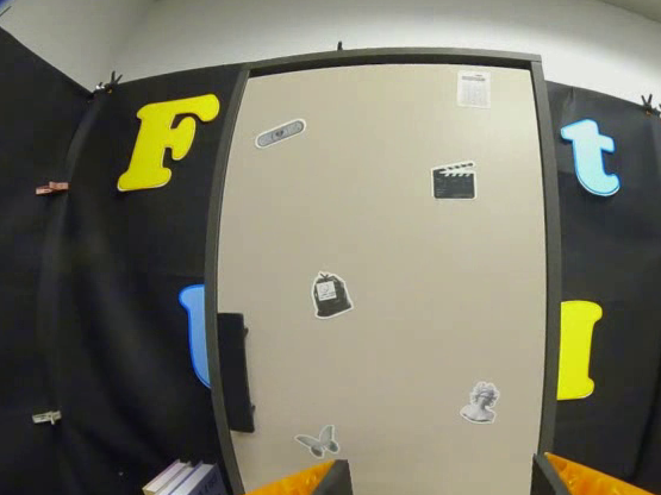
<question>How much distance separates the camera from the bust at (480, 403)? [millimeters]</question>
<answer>It's about 340 millimeters away.</answer>
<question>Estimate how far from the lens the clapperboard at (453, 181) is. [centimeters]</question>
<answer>Depth: 38.1 centimeters.</answer>
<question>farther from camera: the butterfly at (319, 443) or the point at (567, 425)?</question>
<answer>The point at (567, 425) sits farther back.</answer>
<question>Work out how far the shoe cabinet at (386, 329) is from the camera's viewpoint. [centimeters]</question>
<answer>The shoe cabinet at (386, 329) sits about 37.2 centimeters away.</answer>
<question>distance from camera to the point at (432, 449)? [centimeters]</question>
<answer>Estimated at 34.3 centimeters.</answer>
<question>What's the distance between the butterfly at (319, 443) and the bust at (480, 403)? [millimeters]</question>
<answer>About 179 millimeters, straight-line.</answer>
